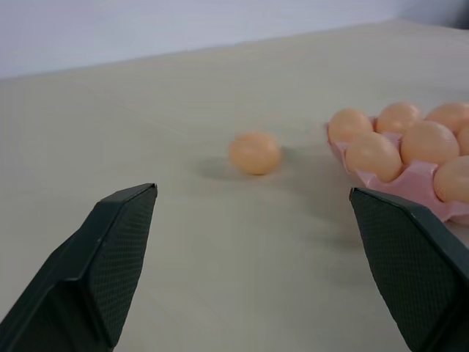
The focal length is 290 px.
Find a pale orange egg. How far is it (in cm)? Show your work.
Position in the image: (451, 175)
Endpoints: (451, 160), (451, 200)
Apparent size = 200 - 160 = 40 px
True size ≈ 2.9 cm
Depth = focal length * true size / apparent size = 290 * 2.9 / 40 = 21.0 cm
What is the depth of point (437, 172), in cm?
20.1
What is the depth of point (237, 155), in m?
0.255
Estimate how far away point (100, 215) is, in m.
0.071
